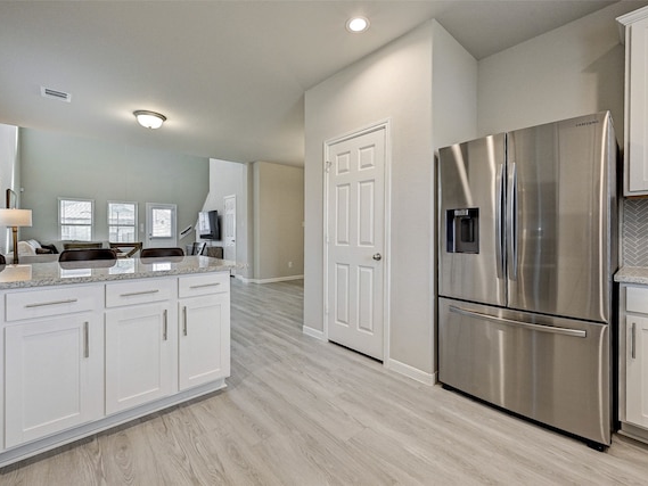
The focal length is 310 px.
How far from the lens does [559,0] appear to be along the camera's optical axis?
2.16 metres

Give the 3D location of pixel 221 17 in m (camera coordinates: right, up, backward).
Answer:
(-0.77, 1.70, -2.33)

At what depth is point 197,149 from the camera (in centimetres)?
599

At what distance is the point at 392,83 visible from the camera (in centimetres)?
262

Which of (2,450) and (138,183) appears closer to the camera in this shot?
(2,450)

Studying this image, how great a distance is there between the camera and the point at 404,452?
163 centimetres

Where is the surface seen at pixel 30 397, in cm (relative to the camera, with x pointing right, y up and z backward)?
(-142, -75, -147)

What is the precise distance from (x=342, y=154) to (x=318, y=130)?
1.60ft

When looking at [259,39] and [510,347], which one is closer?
[510,347]

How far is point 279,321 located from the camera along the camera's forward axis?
13.0 feet

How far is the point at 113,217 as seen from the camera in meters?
10.0

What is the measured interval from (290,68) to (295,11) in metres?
0.80

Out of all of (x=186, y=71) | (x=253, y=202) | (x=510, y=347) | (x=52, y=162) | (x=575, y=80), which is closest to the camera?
(x=510, y=347)

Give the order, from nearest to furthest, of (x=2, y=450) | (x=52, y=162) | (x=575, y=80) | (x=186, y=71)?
(x=2, y=450) → (x=575, y=80) → (x=186, y=71) → (x=52, y=162)

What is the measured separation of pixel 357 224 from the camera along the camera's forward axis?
2950 mm

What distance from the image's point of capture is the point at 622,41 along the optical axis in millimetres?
2117

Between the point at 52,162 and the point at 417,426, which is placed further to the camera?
the point at 52,162

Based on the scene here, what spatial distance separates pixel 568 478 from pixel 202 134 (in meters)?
5.58

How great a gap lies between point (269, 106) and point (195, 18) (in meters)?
1.66

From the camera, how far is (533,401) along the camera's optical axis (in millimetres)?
1862

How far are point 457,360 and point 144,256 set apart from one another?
286 cm

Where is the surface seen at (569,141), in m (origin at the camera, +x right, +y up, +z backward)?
(1.35, 0.56, -1.75)

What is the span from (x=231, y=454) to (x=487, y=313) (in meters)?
1.73
